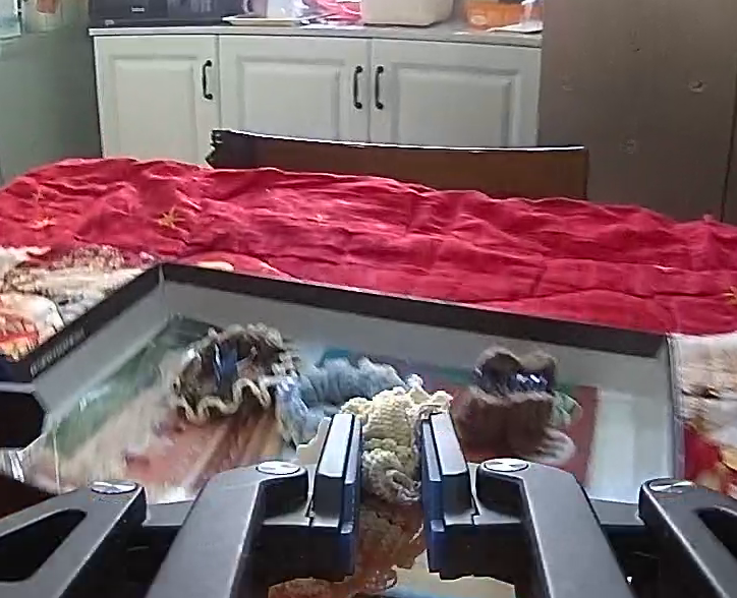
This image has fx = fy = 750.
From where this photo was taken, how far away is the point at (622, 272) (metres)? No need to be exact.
approximately 0.55 metres
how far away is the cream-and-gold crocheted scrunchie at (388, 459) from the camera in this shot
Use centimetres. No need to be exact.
approximately 13 centimetres
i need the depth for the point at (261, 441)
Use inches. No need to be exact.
approximately 14 inches
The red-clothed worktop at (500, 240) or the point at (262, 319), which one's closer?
the point at (262, 319)
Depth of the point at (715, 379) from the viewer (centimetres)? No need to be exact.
approximately 41 centimetres
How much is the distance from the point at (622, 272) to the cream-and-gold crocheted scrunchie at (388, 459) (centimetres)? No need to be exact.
approximately 46 centimetres
